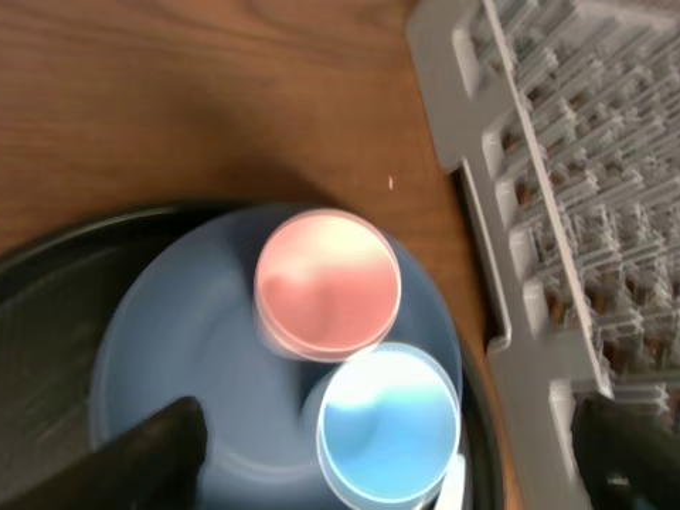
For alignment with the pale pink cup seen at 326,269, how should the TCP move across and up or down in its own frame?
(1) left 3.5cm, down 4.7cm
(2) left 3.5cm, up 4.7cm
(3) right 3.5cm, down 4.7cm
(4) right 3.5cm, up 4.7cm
1
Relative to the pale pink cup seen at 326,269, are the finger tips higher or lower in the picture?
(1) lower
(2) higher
1
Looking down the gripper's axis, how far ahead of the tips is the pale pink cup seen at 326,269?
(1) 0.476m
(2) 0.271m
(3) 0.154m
3
